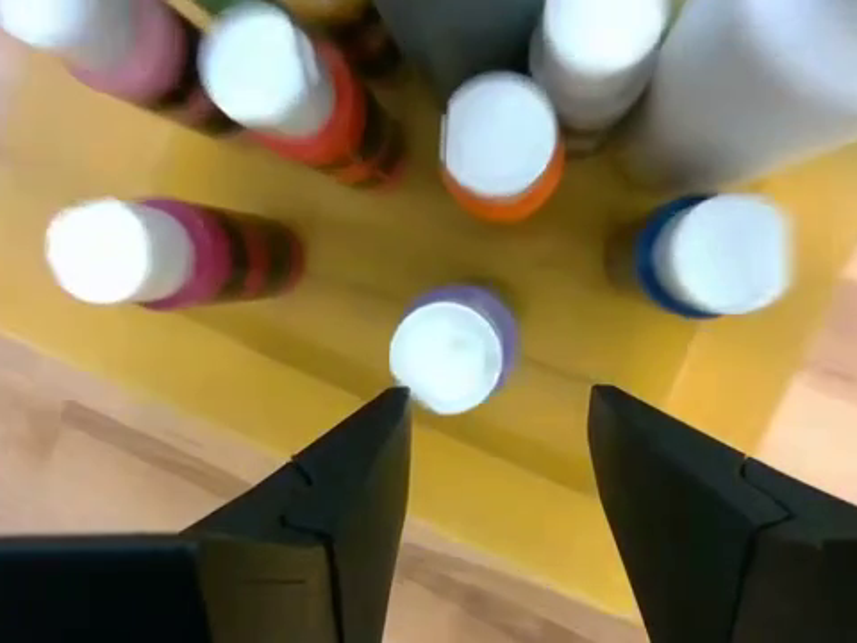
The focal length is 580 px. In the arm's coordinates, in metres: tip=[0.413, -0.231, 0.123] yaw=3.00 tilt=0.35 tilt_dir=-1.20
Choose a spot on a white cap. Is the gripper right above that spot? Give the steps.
White cap: pixel (122, 250)
Spot straight below the gripper: (540, 344)
Error right in the picture ≈ -0.102 m
Error up in the picture ≈ 0.032 m
Picture right, in the arm's axes = (cos(yaw), sin(yaw)) = (cos(3.00), sin(3.00)) = (-0.990, 0.141)
Picture up, in the arm's axes = (-sin(yaw), cos(yaw)) = (-0.141, -0.990)
Move = error right · picture right + error up · picture up = -0.102 · (-0.990, 0.141) + 0.032 · (-0.141, -0.990) = (0.096, -0.046) m
Goal = tip + move = (0.413, -0.231) + (0.096, -0.046) = (0.509, -0.277) m
Length of the move = √(0.096² + (-0.046)²) = 0.106 m
Lined up (within 0.02 m)? 0.106 ≥ 0.02, so no
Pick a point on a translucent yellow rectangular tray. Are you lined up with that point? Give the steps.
Translucent yellow rectangular tray: pixel (268, 367)
Spot straight below the gripper: (540, 344)
Error right in the picture ≈ -0.115 m
Error up in the picture ≈ -0.012 m
Picture right, in the arm's axes = (cos(yaw), sin(yaw)) = (cos(3.00), sin(3.00)) = (-0.990, 0.141)
Picture up, in the arm's axes = (-sin(yaw), cos(yaw)) = (-0.141, -0.990)
Move = error right · picture right + error up · picture up = -0.115 · (-0.990, 0.141) + (-0.012) · (-0.141, -0.990) = (0.116, -0.004) m
Goal = tip + move = (0.413, -0.231) + (0.116, -0.004) = (0.529, -0.235) m
Length of the move = √(0.116² + (-0.004)²) = 0.116 m
Lined up (within 0.02 m)? 0.116 ≥ 0.02, so no
